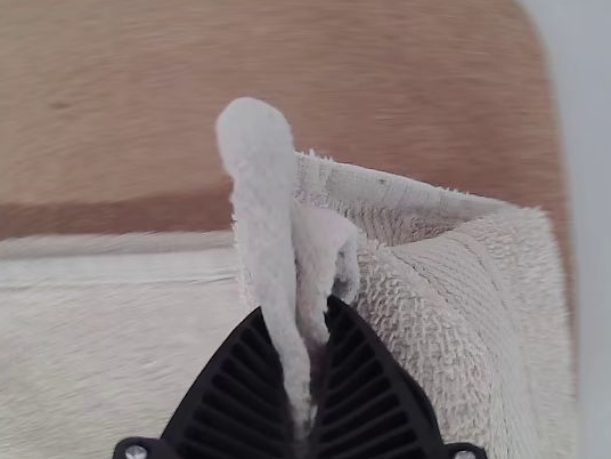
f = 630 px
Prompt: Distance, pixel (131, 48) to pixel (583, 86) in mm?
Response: roughly 166 mm

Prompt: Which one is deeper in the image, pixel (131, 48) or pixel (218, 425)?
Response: The farther one is pixel (131, 48).

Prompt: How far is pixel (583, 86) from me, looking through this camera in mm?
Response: 204 mm from the camera.

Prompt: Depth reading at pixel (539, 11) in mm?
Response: I'd estimate 208 mm.

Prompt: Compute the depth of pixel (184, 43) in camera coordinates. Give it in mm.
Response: Its depth is about 211 mm.

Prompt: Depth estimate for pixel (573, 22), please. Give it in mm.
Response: 206 mm or so.

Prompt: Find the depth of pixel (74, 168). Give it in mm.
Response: It's about 215 mm away.

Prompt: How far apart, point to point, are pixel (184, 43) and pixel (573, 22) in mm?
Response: They're about 145 mm apart.

